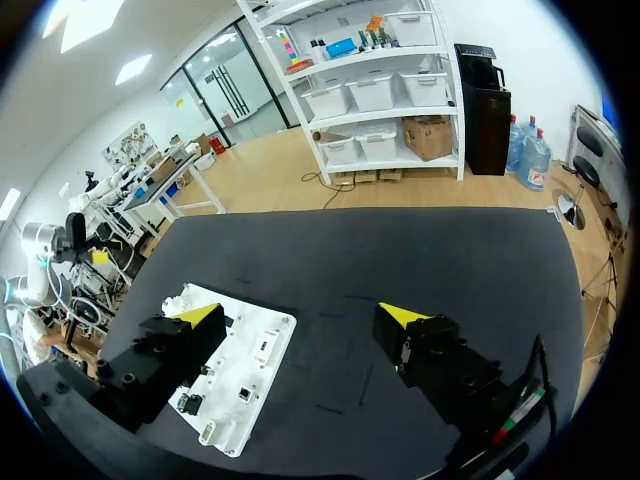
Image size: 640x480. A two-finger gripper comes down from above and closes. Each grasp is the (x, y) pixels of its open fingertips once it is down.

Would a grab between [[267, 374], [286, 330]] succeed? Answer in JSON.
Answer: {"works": true}

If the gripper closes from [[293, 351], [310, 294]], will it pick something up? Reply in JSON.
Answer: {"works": false, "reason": "misses"}

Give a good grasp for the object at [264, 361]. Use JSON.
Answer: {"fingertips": [[251, 340], [291, 356]]}

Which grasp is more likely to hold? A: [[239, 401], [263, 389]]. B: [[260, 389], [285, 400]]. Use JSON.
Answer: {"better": "A", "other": "finger_hits_object"}

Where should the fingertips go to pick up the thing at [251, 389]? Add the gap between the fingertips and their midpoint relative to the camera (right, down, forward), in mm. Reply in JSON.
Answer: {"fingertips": [[237, 390], [264, 400]], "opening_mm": 46, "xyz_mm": [-79, 220, 217]}

